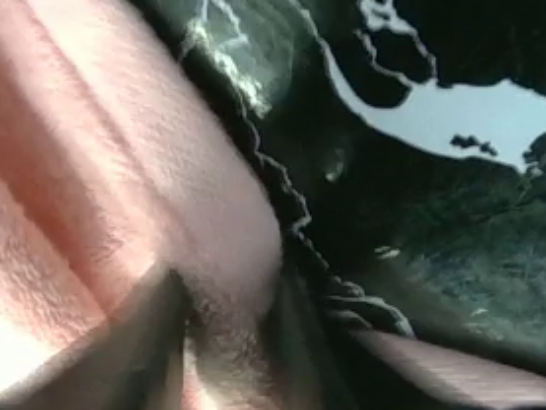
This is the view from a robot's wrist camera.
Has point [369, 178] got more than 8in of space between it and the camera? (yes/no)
no
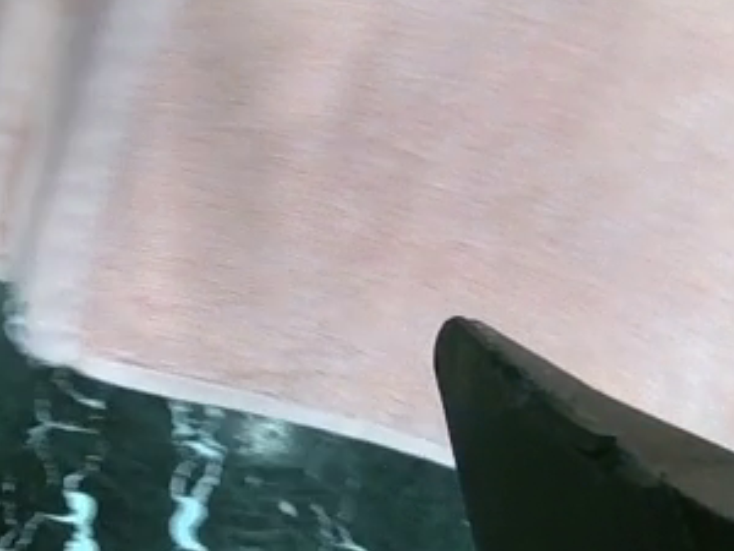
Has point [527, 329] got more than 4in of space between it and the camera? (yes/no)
yes
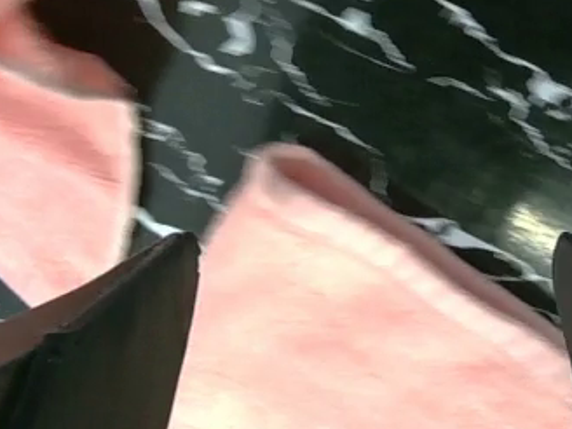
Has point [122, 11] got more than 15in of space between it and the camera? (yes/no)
no
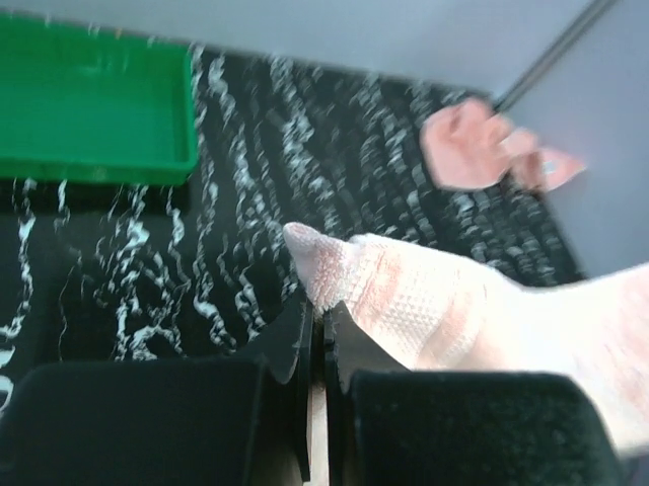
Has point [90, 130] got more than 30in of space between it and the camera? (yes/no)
no
